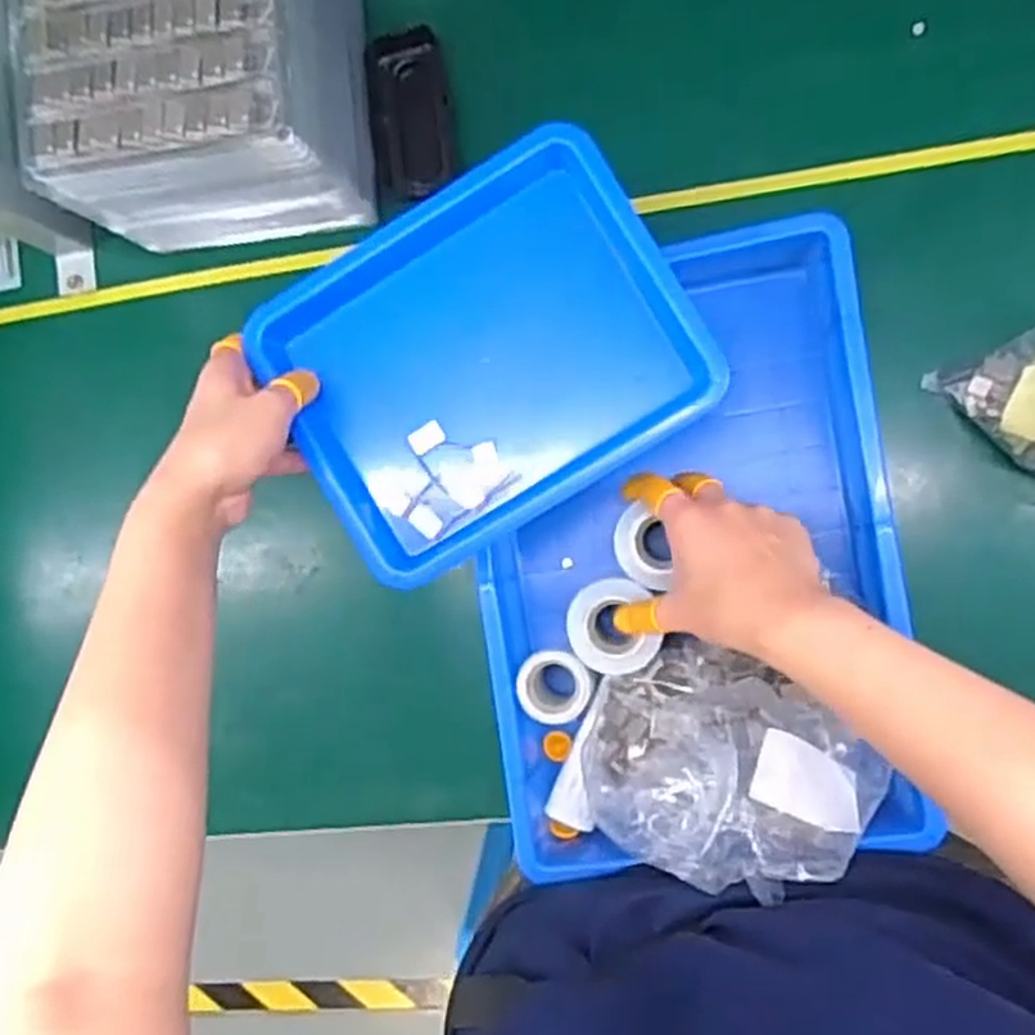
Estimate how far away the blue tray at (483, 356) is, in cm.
50.5
